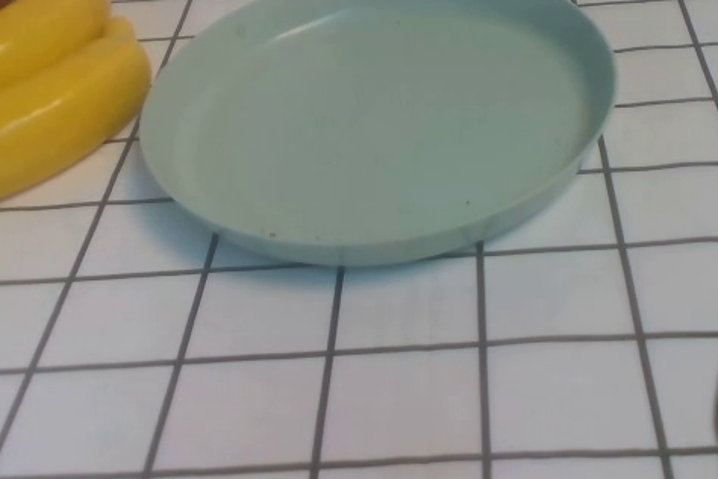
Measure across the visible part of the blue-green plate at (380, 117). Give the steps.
True span ≈ 18.7 cm
Edge pixels: (141, 116), (608, 116)
Span in the image = 608 − 141 = 467 px
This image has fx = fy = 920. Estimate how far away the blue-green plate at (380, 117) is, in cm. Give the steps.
Depth = focal length × true span ÷ span in the image = 920 × 18.7 ÷ 467 = 36.8 cm
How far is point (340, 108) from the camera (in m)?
0.391
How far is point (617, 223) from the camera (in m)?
0.327
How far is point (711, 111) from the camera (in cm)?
37.2
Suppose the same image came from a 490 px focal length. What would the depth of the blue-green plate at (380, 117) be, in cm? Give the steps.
Depth = focal length × true span ÷ span in the image = 490 × 18.7 ÷ 467 = 19.6 cm
